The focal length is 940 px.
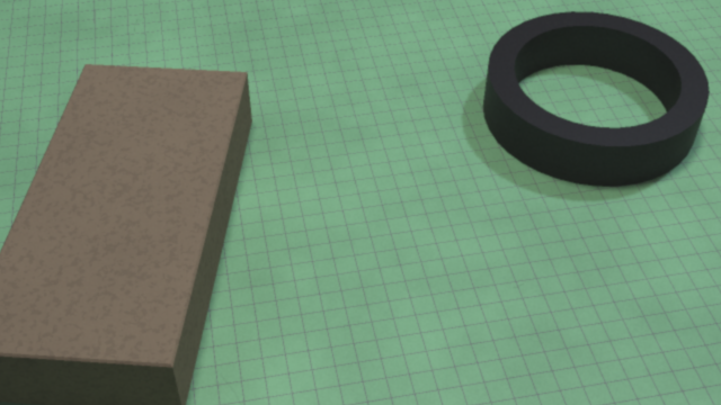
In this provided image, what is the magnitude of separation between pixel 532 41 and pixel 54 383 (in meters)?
0.269

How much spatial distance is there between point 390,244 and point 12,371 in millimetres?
154

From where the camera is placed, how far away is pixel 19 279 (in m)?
0.339

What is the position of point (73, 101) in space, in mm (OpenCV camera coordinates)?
(-124, -44, 409)

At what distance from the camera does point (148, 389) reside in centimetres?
32.5

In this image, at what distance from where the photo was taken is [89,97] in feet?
1.349

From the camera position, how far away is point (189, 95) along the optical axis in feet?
1.354

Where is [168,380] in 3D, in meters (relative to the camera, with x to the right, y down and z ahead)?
(-0.065, 0.061, 0.320)

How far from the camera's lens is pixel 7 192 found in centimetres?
41.3

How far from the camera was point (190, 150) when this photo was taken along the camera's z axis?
38.8 centimetres

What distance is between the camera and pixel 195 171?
37.9 centimetres

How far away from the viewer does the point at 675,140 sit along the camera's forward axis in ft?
1.341

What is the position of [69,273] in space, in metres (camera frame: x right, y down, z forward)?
(-0.105, 0.026, 0.341)

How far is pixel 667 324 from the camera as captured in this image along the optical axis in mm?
365

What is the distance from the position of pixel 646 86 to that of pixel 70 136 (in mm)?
274
